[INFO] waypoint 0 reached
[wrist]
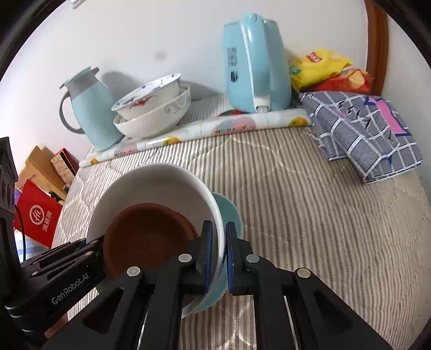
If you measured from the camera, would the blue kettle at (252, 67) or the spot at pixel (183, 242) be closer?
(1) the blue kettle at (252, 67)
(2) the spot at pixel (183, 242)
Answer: 2
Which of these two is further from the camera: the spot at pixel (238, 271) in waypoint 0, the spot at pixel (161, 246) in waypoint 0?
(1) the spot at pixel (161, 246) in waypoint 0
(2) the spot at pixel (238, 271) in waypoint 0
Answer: 1
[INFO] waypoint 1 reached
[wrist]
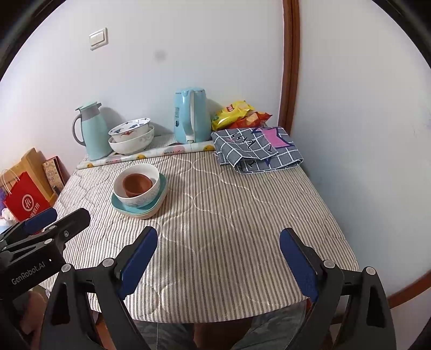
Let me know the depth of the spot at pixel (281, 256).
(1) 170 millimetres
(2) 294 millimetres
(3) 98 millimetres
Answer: 2
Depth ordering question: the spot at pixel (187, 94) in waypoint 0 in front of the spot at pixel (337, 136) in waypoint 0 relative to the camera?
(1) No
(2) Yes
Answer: 1
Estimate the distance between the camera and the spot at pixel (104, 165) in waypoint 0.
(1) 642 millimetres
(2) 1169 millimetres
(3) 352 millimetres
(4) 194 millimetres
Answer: 3
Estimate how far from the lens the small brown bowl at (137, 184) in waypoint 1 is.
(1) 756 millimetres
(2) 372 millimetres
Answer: 2
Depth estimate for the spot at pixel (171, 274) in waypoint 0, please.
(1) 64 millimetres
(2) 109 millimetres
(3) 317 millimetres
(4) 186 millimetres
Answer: 1
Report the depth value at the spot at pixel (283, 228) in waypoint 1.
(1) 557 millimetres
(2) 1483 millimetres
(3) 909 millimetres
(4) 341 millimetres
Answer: 4
